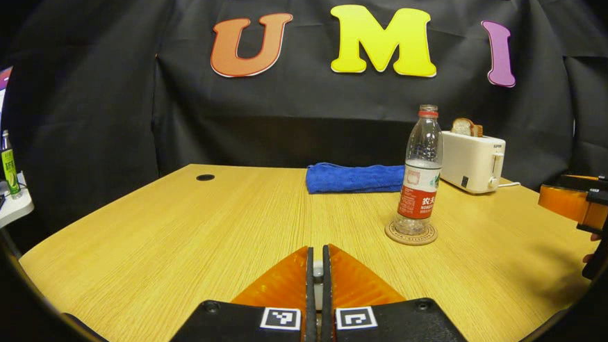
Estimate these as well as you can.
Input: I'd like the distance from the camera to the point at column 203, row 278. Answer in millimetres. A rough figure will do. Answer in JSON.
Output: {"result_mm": 216}
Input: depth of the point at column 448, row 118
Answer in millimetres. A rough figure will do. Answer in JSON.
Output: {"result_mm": 593}
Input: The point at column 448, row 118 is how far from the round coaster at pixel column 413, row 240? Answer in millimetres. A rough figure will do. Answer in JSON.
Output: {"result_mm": 529}
